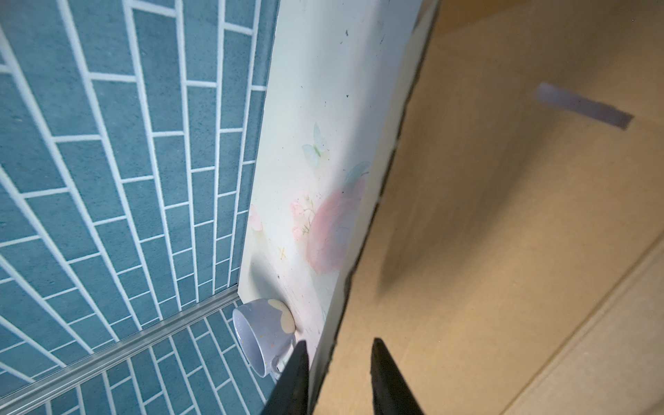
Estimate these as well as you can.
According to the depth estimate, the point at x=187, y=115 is 12.1 inches from the camera.
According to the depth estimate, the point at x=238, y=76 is 12.4 inches from the camera.
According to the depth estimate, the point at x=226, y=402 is 21.8 inches from the camera.
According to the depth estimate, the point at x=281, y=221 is 14.9 inches from the camera.
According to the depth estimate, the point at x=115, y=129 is 10.5 inches from the camera.
